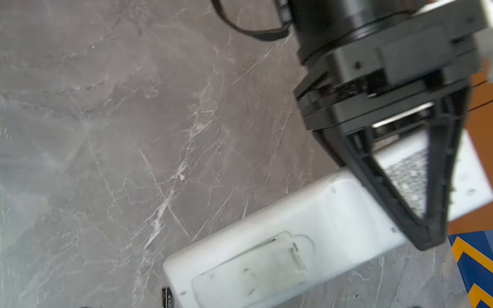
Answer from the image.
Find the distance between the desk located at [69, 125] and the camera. approximately 33.0 centimetres
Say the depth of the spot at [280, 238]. approximately 16.0 centimetres
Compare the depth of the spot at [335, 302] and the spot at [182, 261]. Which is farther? the spot at [335, 302]
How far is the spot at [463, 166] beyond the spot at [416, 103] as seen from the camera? approximately 2.4 centimetres
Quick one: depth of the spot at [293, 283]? approximately 16.0 centimetres
